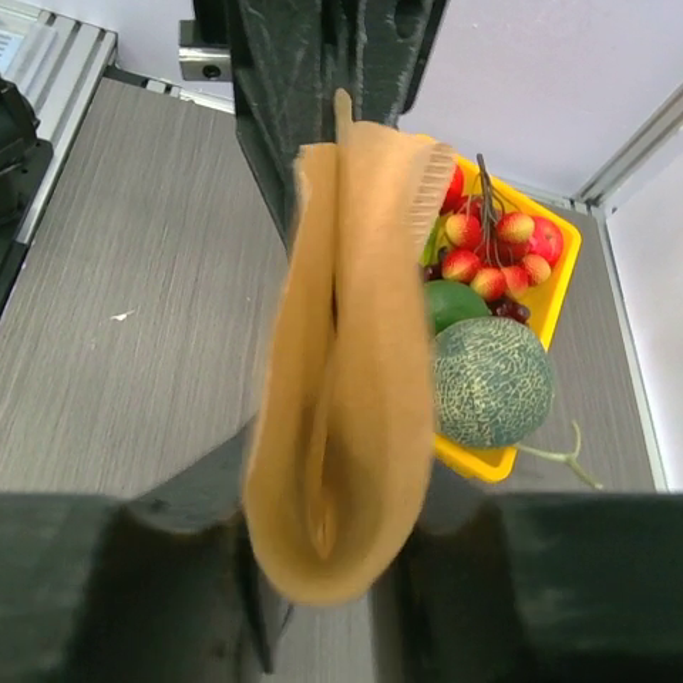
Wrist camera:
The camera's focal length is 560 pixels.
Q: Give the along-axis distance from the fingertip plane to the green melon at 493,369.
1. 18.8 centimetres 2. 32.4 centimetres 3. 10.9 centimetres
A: 1.
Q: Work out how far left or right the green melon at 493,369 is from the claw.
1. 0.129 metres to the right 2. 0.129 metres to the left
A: 1.
